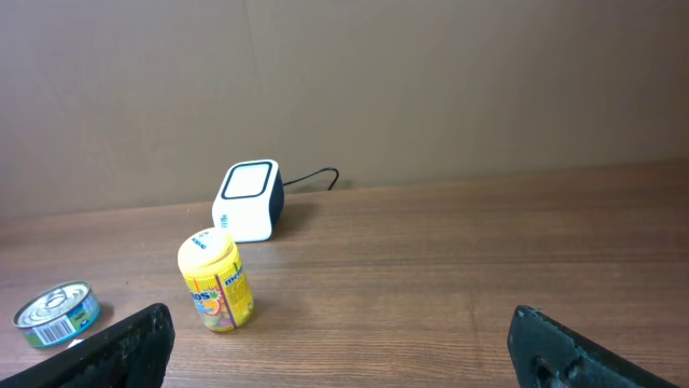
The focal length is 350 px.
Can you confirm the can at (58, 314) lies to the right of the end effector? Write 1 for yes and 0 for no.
0
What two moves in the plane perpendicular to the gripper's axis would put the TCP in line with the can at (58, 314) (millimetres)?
Shift 309 mm to the left and 205 mm down.
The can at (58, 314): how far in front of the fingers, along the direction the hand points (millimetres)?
About 214 mm along the axis.
